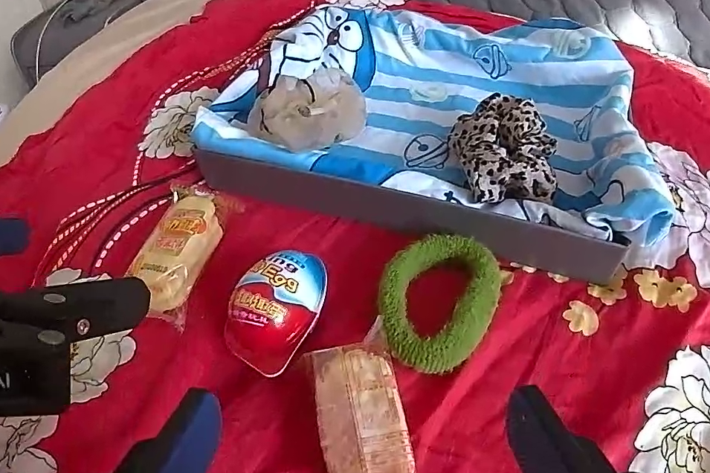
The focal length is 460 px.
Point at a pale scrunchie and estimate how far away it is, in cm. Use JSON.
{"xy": [308, 113], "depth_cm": 27.6}
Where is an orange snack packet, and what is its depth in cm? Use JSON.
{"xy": [368, 436], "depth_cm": 18.9}
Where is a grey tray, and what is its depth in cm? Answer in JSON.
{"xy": [409, 210], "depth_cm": 26.9}
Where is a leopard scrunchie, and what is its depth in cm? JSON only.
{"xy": [505, 154], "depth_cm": 26.2}
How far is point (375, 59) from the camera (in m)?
0.407
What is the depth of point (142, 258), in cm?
26.1
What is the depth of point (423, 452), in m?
0.203
